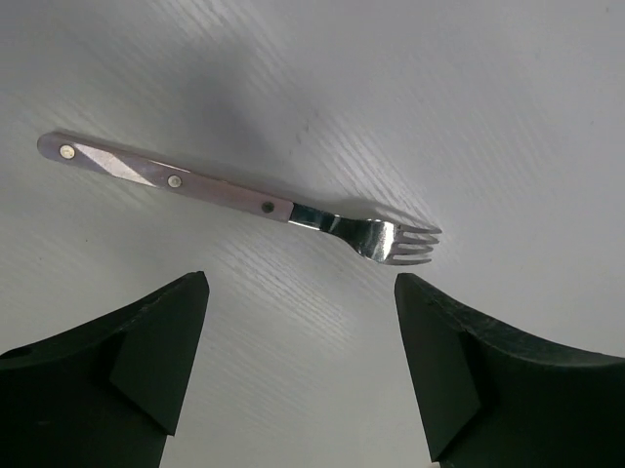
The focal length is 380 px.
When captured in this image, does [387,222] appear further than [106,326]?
Yes

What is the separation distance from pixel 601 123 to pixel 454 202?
101mm

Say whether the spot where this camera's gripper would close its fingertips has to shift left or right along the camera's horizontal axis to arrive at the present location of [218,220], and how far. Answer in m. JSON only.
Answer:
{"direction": "left", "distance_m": 0.045}

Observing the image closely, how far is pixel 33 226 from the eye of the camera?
0.596ft

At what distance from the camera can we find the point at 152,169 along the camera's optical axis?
181 mm

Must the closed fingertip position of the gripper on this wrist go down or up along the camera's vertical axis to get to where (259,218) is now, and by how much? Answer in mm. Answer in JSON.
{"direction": "up", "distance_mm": 27}

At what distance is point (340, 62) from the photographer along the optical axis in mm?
182

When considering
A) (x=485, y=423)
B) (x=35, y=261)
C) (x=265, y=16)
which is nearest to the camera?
(x=485, y=423)

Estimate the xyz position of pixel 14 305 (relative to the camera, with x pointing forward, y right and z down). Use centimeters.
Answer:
(19.5, -15.6, 3.4)

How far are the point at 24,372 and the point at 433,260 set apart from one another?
217 millimetres

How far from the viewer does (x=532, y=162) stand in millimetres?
228

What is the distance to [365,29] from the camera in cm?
17.8

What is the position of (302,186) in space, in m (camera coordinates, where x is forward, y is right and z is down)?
(0.203, -0.007, -0.028)

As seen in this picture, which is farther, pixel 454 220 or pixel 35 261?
pixel 454 220

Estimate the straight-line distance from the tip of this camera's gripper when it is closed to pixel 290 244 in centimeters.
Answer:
6.7

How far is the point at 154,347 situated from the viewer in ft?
0.348

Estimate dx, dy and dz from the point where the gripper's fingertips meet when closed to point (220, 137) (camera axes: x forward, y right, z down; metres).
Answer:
(0.034, -0.040, -0.065)

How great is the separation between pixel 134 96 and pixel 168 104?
15mm

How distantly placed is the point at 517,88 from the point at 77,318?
10.64 inches

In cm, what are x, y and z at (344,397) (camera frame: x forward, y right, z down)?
(27.2, 2.1, 11.3)

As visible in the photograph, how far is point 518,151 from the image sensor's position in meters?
0.222

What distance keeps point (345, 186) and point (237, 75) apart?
0.077 m

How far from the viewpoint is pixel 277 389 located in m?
0.255

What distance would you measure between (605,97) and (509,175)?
69 mm

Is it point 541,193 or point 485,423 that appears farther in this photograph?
point 541,193

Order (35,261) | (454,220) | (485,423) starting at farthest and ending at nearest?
1. (454,220)
2. (35,261)
3. (485,423)

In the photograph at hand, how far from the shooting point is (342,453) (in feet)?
0.970
